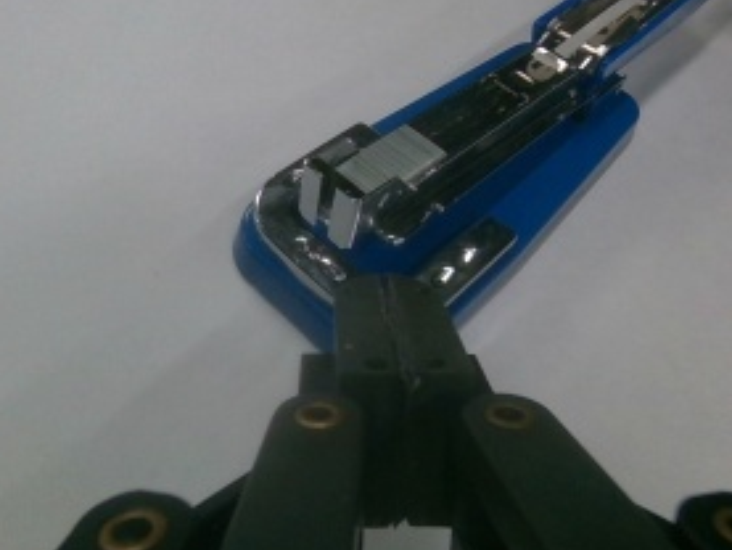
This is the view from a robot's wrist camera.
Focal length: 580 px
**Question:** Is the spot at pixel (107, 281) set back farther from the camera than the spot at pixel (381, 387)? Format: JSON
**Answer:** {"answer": true}

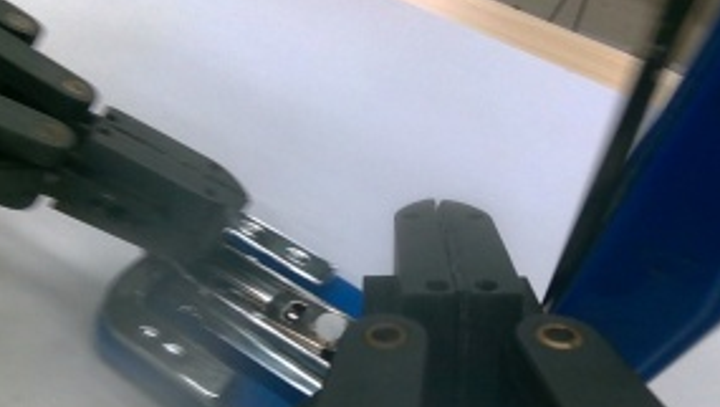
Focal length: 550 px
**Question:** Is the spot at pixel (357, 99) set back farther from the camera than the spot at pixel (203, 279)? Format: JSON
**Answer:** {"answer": true}

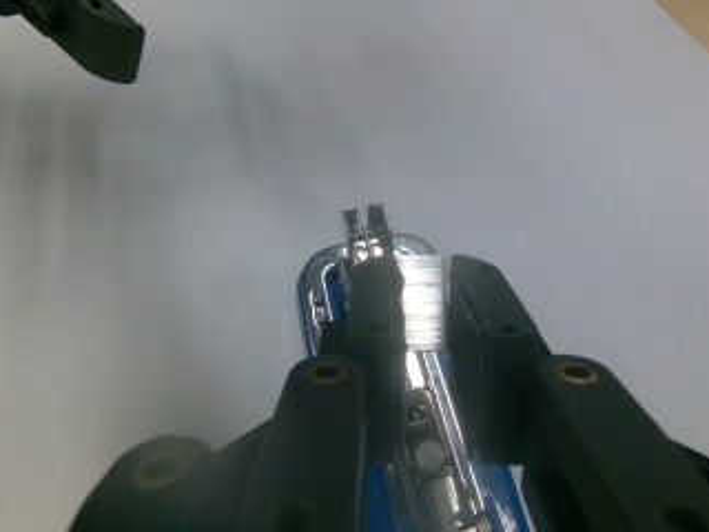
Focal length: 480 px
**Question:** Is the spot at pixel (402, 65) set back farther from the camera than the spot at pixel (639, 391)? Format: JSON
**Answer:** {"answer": true}

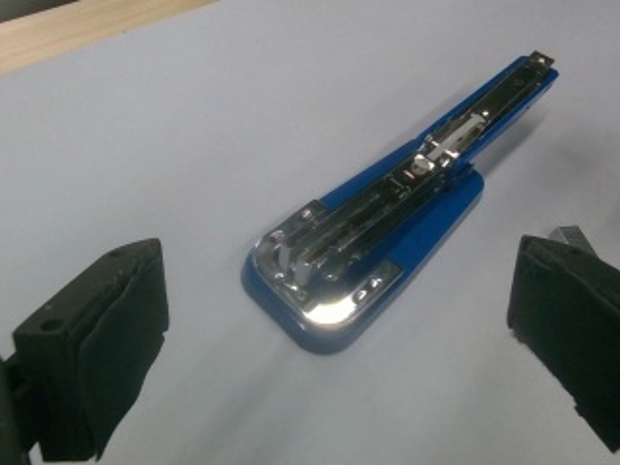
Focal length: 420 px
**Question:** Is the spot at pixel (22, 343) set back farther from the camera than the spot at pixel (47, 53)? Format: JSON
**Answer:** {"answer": false}

